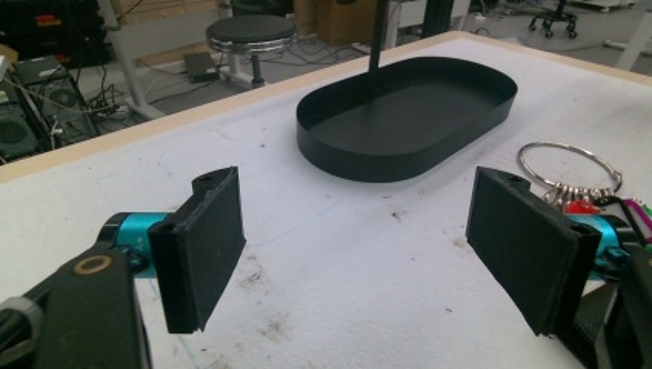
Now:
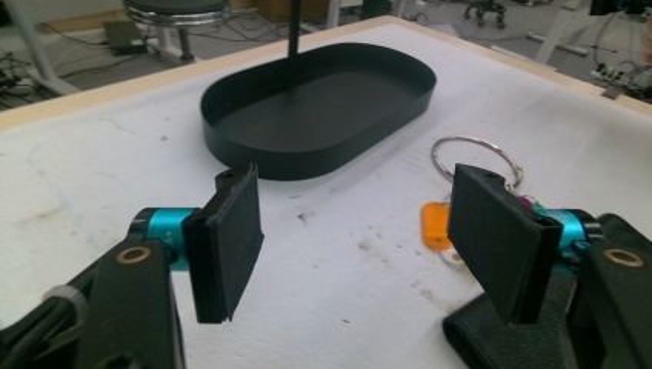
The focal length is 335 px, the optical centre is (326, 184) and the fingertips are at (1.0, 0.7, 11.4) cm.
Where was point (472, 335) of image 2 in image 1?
[587, 330]
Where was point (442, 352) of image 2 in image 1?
[551, 347]
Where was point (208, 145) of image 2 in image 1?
[302, 151]
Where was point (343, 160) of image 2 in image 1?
[429, 164]
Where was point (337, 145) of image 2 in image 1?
[422, 150]
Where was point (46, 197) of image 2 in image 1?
[176, 193]
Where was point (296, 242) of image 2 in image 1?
[392, 237]
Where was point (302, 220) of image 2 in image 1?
[396, 218]
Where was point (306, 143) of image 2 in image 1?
[391, 149]
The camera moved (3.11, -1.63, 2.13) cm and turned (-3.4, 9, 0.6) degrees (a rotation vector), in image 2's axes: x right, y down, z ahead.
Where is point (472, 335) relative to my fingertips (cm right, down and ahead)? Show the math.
Same point in image 1: (587, 330)
Lens distortion: small
Corrected for the turn = (587, 330) rotated by (3.4, -9, -0.6) degrees = (508, 292)
Disparity in y = 292 - 335 = -43 px
Pixels from centre = 292 - 184 = 108 px
Depth = (focal length * move down - pixels from centre * move ahead) / disparity = (335 * (-1.63) - 108 * 2.13) / (-43) = (-546.05 - 230.04) / (-43) = -776.09 / (-43) = 18.0 cm
Right of the camera ~ 8.0 cm
Down from the camera ~ 8.2 cm
From the fingertips = (right, down, depth) - fingertips = (8.0, 8.2, 18.0) - (1.0, 0.7, 11.4) = (7.0, 7.5, 6.6) cm
Would closing now pinch that exact spot? no
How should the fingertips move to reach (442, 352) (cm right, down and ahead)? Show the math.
Same point in image 1: (551, 347)
Lens distortion: small
Corrected for the turn = (551, 347) rotated by (3.4, -9, -0.6) degrees = (478, 309)
Disparity in y = 309 - 352 = -43 px
Pixels from centre = 309 - 184 = 125 px
Depth = (focal length * move down - pixels from centre * move ahead) / disparity = (335 * (-1.63) - 125 * 2.13) / (-43) = (-546.05 - 266.25) / (-43) = -812.3 / (-43) = 18.9 cm
Right of the camera = (x - centre x) * depth / focal length = (442 - 326) * 18.9 / 335 = 6.5 cm
Down from the camera = (y - centre y) * depth / focal length = (352 - 184) * 18.9 / 335 = 9.5 cm
From the fingertips = (right, down, depth) - fingertips = (6.5, 9.5, 18.9) - (1.0, 0.7, 11.4) = (5.5, 8.8, 7.5) cm
Would closing now pinch that exact spot? no
